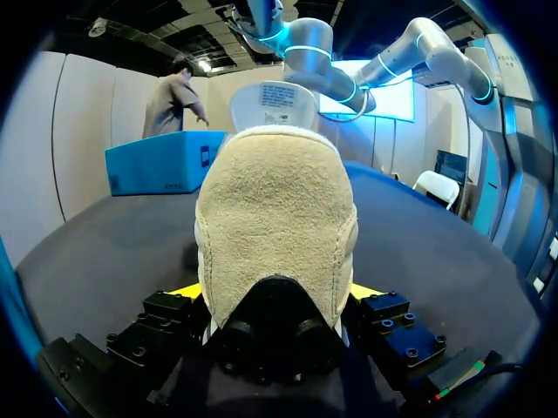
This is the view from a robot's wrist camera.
Is point (192,252) farther from the camera than point (260,254), or is it the other way around?
point (192,252)

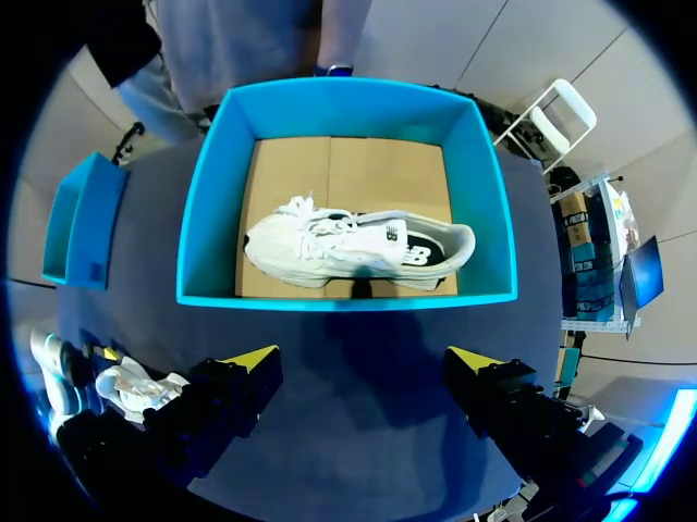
Is point (425,431) farther from the camera than point (295,269), or is it the other way around?
point (425,431)

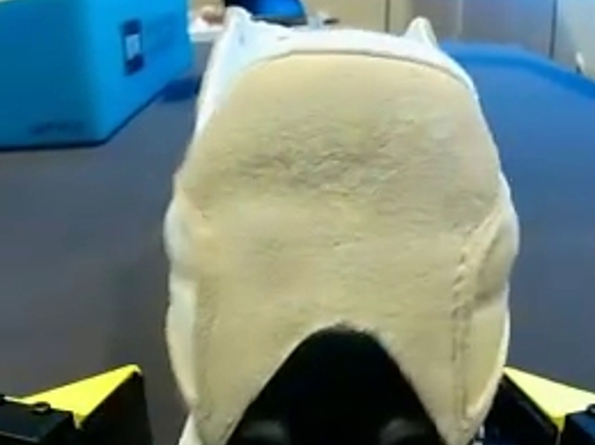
Is point (536,340) farther from the camera than point (593,193), or is it the other way around?
point (593,193)

